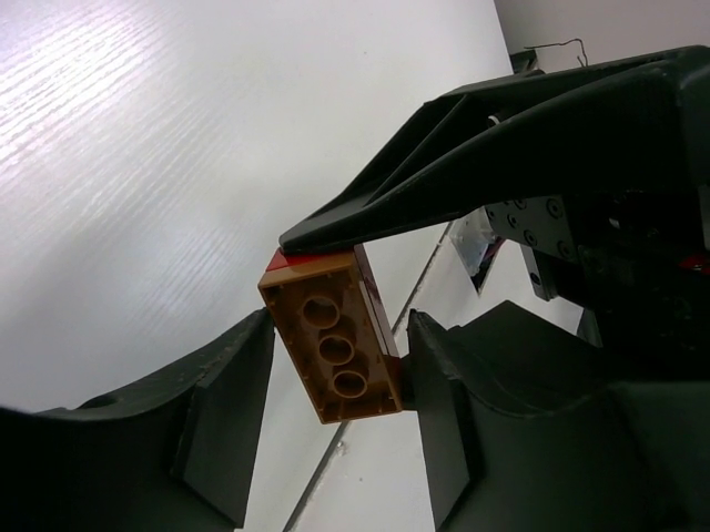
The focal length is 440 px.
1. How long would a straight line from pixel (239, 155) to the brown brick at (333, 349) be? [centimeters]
22.1cm
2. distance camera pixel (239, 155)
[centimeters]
32.5cm
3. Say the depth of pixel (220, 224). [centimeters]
31.7cm
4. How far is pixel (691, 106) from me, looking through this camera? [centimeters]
7.2cm
